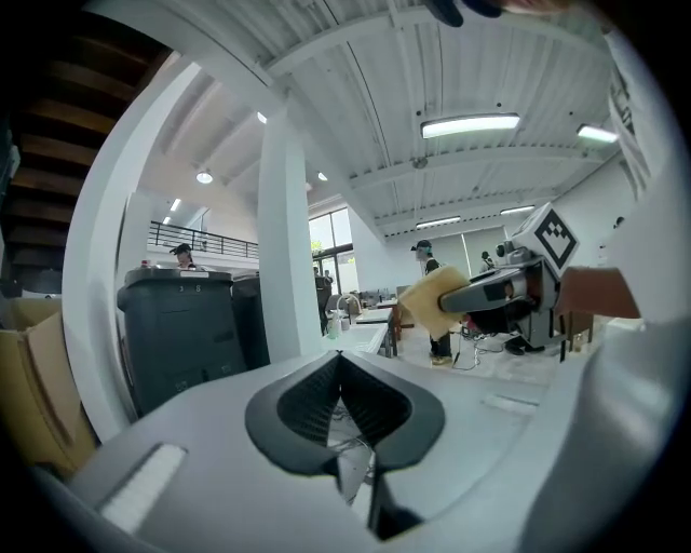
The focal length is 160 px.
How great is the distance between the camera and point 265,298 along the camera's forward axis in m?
0.84

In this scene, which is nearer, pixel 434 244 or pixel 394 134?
pixel 394 134

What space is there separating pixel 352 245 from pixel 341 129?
4.48 meters

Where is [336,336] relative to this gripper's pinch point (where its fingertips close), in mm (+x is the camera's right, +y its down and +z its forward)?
(-52, 471, 1198)

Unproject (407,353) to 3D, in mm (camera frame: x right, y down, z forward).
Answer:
(1102, 1340, 2457)

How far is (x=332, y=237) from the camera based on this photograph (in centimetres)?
597.5

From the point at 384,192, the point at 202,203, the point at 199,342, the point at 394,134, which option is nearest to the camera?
the point at 199,342

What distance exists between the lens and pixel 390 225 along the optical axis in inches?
171.67

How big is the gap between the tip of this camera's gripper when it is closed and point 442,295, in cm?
14.7

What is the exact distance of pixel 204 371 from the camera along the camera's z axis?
52.7 centimetres

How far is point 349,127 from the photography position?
1492mm

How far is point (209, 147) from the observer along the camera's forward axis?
8.831ft

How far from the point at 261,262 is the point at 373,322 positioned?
4.549 ft

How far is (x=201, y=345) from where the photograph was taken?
55.3cm

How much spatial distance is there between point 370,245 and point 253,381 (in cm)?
593.0

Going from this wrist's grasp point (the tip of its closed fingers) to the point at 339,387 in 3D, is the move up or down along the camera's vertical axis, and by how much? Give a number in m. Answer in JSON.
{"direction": "down", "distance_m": 0.026}

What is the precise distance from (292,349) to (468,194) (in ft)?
15.19

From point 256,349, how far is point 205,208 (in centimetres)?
598.1

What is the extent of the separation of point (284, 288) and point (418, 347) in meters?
2.78

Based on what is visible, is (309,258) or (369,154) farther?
(369,154)

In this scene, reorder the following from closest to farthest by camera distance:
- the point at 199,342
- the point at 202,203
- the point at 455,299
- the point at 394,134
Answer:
1. the point at 455,299
2. the point at 199,342
3. the point at 394,134
4. the point at 202,203

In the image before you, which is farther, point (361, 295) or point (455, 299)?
point (361, 295)

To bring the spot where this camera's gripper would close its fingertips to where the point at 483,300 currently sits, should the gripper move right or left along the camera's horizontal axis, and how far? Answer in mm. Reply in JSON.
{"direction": "right", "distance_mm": 152}

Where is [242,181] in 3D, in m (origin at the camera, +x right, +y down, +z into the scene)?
(-3.025, -2.806, 4.139)

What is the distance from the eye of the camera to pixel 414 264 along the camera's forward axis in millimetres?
5276

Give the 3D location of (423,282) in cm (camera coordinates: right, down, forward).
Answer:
(10.8, 1.1, 20.0)

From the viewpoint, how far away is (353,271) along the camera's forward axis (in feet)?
19.51
